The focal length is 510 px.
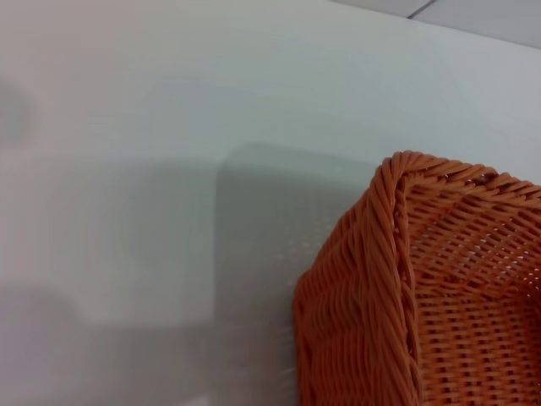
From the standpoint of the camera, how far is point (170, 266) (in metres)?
0.280

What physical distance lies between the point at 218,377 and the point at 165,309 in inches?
1.81

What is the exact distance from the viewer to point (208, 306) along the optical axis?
11.19 inches

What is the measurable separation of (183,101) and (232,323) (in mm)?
136

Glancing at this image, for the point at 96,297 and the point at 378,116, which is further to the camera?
the point at 378,116

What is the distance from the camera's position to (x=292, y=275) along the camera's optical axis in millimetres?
313

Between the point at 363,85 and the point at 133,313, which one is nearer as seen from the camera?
the point at 133,313

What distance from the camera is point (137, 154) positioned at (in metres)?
0.292

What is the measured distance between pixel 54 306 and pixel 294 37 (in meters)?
0.241

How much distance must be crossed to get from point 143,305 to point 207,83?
0.475 feet

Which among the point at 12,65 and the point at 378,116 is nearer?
the point at 12,65

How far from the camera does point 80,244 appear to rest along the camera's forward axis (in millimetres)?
262

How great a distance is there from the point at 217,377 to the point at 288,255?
8.3 centimetres

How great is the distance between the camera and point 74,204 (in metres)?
0.267

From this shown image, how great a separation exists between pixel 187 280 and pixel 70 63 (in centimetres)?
13.7

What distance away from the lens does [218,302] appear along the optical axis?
288 millimetres

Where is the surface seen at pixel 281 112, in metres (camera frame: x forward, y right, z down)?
(0.347, 0.011, -0.063)

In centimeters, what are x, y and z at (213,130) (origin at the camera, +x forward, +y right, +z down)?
(31.9, -3.2, -4.6)

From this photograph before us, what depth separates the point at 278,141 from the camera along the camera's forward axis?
1.110 feet

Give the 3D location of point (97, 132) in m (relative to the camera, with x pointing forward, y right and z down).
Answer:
(0.285, -0.092, -0.040)

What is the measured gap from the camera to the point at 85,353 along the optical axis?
248 mm
